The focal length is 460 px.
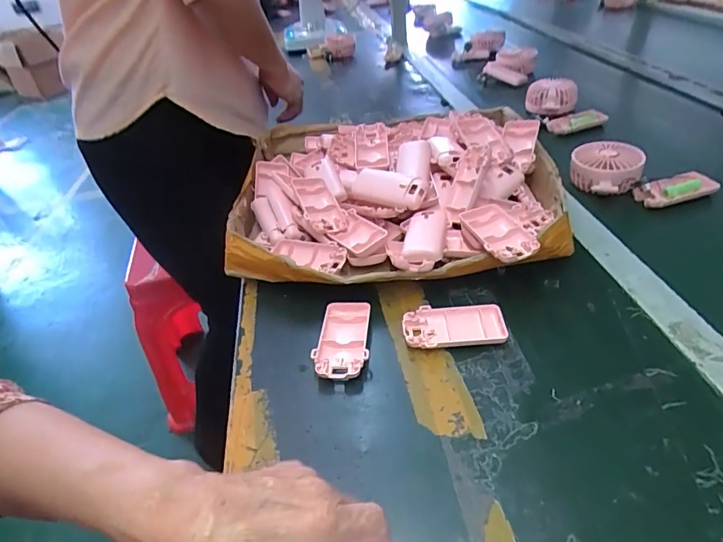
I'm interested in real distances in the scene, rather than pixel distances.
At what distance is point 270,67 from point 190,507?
2.221 ft

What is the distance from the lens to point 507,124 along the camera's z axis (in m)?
0.644

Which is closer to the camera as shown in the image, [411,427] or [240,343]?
[411,427]

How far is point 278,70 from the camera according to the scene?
74.4 centimetres

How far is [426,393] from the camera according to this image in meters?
0.401

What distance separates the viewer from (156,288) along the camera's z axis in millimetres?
1052

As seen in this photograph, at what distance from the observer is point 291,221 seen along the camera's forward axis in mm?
579

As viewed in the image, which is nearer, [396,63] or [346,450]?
[346,450]

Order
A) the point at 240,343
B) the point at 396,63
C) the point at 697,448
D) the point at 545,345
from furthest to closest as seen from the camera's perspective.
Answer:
1. the point at 396,63
2. the point at 240,343
3. the point at 545,345
4. the point at 697,448

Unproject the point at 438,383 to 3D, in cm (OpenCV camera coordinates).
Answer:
(6.8, 9.9, 40.9)

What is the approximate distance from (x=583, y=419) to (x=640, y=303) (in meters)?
0.158

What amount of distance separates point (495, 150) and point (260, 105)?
0.492 m

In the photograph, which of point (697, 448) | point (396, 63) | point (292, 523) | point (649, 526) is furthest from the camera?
point (396, 63)

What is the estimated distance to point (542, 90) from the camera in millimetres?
861

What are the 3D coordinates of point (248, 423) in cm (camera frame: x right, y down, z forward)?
(-9.6, 13.1, 39.5)

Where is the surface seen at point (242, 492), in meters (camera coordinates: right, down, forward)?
(-0.062, 0.116, 0.241)

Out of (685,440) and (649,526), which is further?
(685,440)

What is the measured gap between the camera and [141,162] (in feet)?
2.473

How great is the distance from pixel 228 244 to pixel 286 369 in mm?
161

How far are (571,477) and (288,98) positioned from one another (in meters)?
0.746

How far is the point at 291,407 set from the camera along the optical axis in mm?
409

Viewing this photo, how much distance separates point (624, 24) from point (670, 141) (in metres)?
0.471

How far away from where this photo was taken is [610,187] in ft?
1.972
